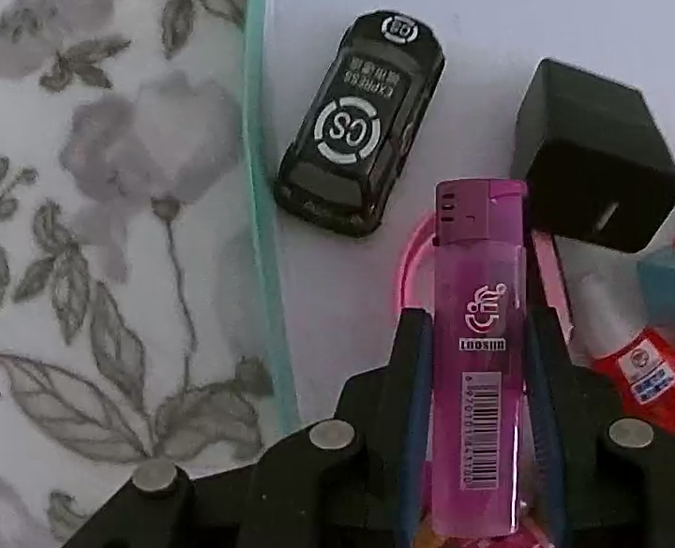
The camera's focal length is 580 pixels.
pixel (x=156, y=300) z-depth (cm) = 17
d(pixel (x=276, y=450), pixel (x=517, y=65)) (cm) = 16
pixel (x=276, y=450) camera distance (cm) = 8
